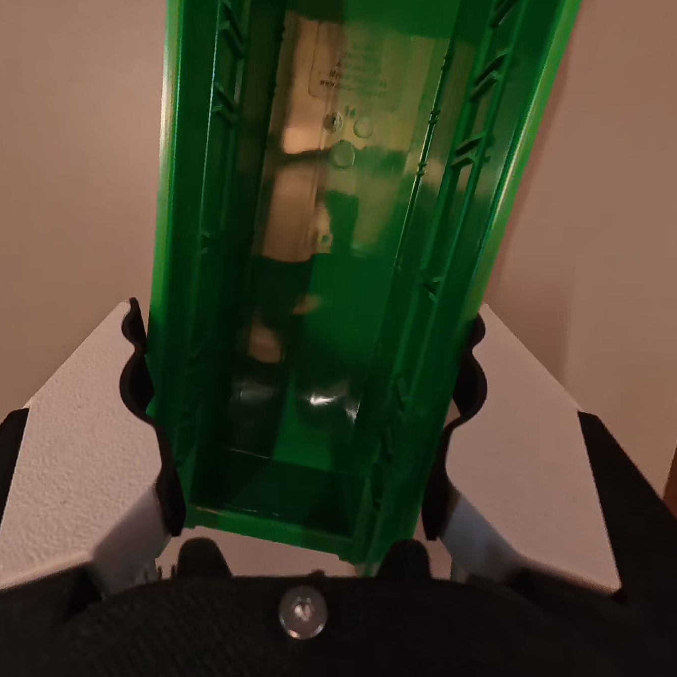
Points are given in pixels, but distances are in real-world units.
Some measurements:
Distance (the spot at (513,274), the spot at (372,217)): 3.2 inches
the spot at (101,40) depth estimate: 7.3 inches
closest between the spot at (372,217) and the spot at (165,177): the spot at (165,177)
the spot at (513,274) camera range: 8.8 inches
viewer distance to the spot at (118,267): 8.6 inches
